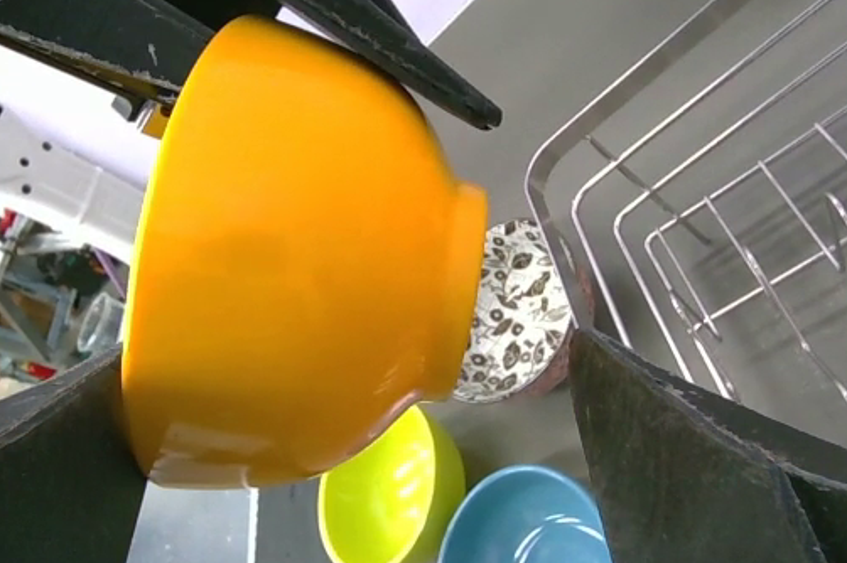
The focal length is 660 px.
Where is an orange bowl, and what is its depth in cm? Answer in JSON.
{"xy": [309, 243], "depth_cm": 11.3}
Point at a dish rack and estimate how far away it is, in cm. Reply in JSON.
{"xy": [744, 218], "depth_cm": 35.6}
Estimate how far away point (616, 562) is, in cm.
12.1
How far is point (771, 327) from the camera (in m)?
0.322
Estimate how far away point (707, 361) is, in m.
0.338
